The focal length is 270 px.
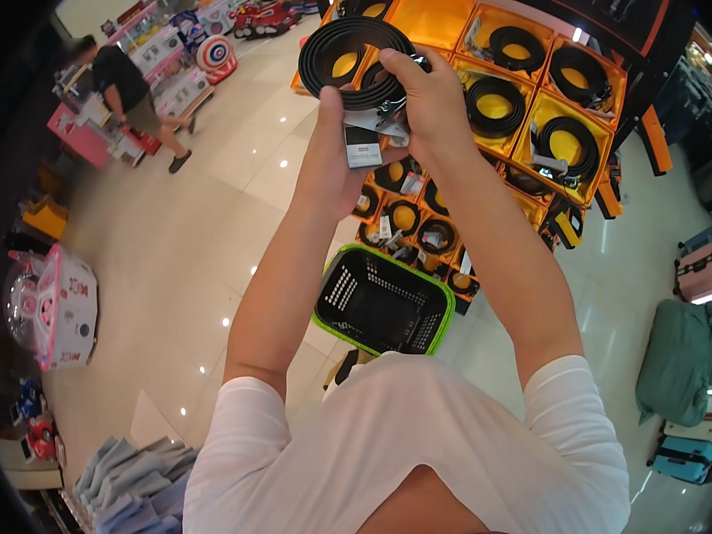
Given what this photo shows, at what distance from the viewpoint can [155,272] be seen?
203.8cm

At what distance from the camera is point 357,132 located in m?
0.278

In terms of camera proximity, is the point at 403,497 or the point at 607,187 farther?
the point at 607,187

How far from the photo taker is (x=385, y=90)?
210 mm

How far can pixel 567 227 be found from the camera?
2.537 feet

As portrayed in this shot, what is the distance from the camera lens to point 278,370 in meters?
0.314

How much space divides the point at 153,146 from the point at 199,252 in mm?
1630

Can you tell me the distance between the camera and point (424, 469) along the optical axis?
18.0cm

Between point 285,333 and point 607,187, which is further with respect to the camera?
point 607,187

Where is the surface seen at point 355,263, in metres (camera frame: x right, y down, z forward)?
(-0.003, -0.016, 1.221)

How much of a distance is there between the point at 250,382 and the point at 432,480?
0.695ft

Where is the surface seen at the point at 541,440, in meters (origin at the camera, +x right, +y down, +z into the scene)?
(0.164, 0.155, 0.164)

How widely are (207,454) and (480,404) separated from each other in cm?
31.0

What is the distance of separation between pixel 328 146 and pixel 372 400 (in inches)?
11.39

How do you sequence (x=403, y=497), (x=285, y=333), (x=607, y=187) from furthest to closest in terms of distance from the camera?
(x=607, y=187) > (x=285, y=333) > (x=403, y=497)

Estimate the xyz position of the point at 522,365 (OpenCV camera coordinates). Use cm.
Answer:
(18.3, 10.8, 24.5)

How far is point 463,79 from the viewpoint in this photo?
37.3cm

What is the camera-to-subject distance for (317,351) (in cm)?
143.3

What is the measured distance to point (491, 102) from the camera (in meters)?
0.373

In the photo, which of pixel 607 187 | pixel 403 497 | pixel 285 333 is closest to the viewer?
pixel 403 497

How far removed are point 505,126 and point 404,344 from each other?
3.805 ft

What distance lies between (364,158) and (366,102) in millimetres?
69
